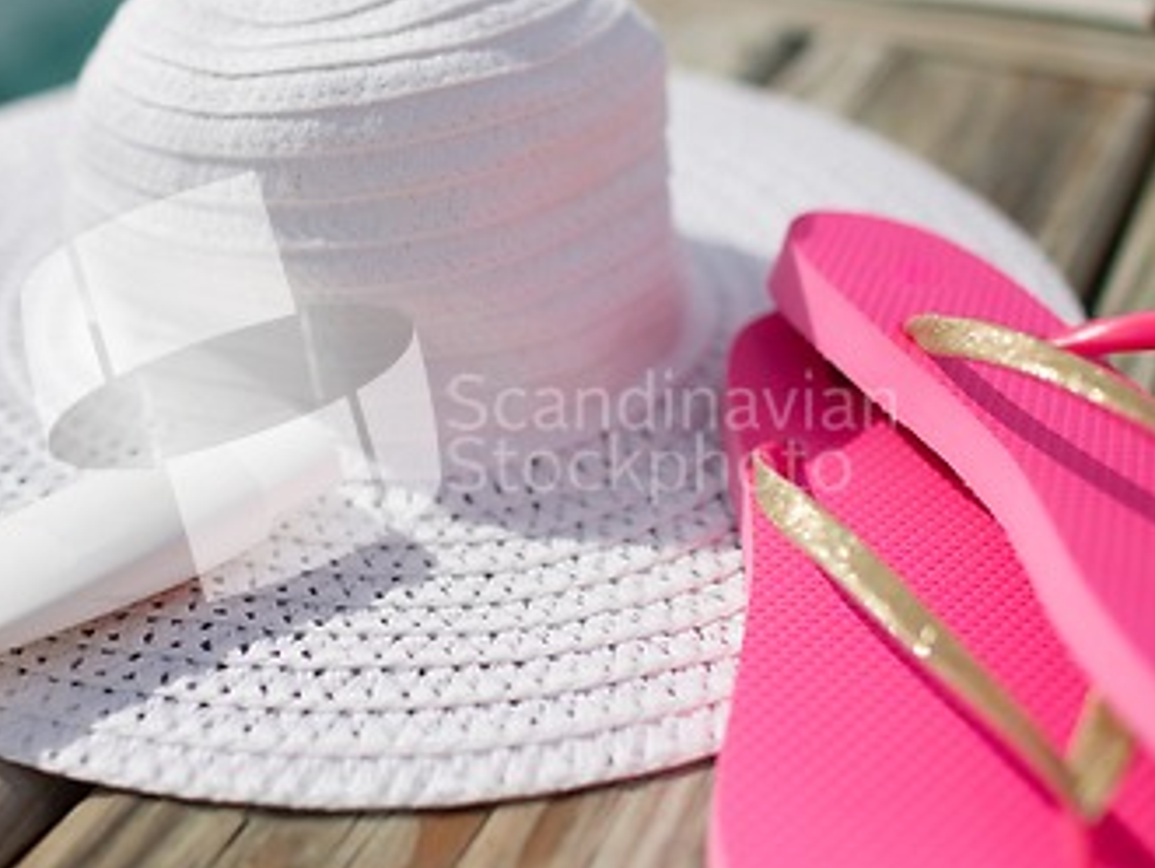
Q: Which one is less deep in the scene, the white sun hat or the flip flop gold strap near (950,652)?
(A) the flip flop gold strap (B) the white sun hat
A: (A) the flip flop gold strap
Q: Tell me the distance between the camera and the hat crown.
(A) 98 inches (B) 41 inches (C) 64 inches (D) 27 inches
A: (D) 27 inches
